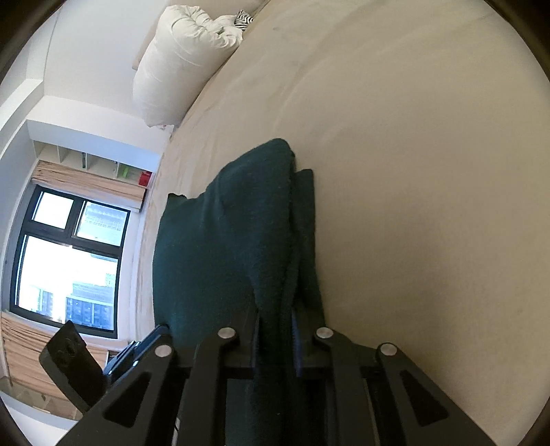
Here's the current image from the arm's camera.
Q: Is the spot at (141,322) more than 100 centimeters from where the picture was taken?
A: No
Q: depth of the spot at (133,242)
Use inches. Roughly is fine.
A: 80 inches or so.
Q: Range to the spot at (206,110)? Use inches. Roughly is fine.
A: Somewhere near 20 inches.
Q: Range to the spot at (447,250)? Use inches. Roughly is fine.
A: I'd say 3 inches.
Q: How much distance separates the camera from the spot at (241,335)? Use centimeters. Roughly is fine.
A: Looks like 8 centimeters.
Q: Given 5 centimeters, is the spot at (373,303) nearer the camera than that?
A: No
